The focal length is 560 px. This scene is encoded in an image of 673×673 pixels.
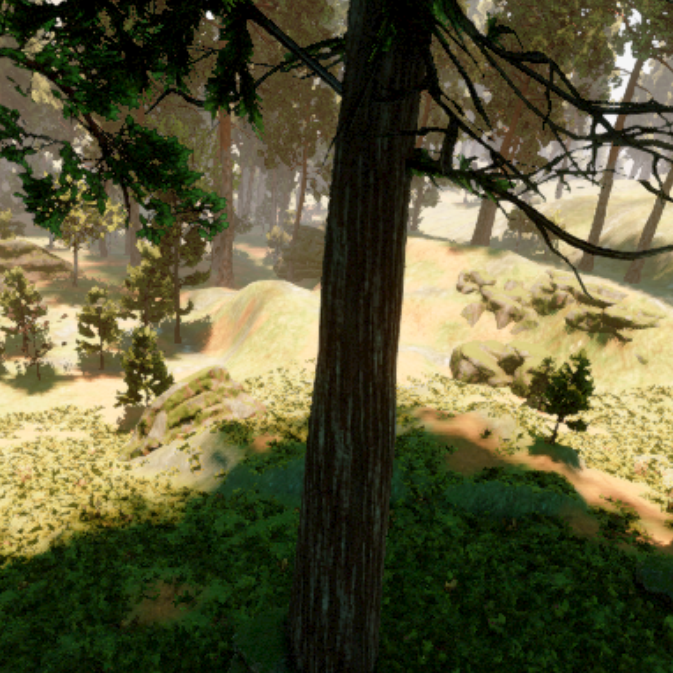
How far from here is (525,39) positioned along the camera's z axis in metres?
46.0

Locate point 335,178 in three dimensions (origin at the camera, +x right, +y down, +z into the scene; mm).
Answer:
(6, -2444, 9131)

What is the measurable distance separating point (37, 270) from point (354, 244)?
5644 centimetres

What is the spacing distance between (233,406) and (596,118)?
22214 mm

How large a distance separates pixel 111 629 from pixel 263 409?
52.1 feet

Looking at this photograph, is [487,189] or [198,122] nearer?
[487,189]

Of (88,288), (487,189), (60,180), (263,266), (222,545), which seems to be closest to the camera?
(487,189)

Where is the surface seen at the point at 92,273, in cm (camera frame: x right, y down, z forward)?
(-2693, -664, 6464)

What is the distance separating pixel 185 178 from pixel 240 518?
38.4ft

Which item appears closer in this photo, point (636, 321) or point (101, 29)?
point (101, 29)

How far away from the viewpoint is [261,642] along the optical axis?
37.5 ft

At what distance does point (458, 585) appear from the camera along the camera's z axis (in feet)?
45.4

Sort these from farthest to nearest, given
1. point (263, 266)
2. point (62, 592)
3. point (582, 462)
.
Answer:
1. point (263, 266)
2. point (582, 462)
3. point (62, 592)

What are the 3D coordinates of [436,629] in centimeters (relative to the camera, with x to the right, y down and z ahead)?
(234, 691, 1261)

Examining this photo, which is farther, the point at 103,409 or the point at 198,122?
the point at 198,122

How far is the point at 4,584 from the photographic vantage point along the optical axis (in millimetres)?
16149

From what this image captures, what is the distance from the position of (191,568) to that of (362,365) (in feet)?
33.5

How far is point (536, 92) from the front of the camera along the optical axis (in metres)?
51.8

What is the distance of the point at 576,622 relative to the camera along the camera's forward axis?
12085mm

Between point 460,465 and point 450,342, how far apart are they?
25.1m

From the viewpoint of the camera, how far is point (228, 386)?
27240 mm

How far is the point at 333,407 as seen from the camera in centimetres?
966

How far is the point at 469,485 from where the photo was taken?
18.2 meters
